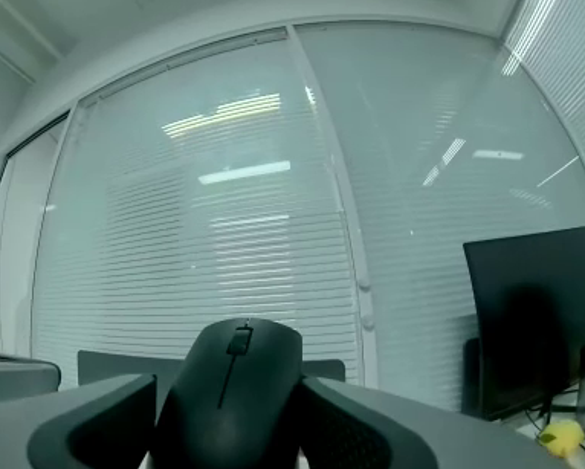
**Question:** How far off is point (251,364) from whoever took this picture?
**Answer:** 3.9 inches

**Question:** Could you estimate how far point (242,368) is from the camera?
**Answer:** 3.7 inches

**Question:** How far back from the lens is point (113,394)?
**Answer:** 2.2 inches

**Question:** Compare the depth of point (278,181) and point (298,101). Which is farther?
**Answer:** Point (298,101)

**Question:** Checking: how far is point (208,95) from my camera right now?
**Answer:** 32.5 inches

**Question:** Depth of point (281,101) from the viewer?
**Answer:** 30.9 inches

